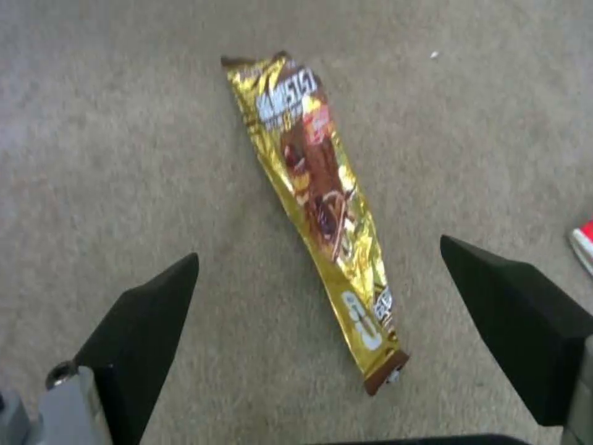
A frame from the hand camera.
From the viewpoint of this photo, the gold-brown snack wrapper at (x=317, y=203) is 8.9 inches away.
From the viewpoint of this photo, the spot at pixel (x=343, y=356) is 8.2 inches away.
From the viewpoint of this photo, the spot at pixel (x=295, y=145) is 9.4 inches away.
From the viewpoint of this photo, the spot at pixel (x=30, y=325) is 7.2 inches away.
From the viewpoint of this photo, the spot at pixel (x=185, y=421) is 7.1 inches away.
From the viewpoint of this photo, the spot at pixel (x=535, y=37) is 14.8 inches away.
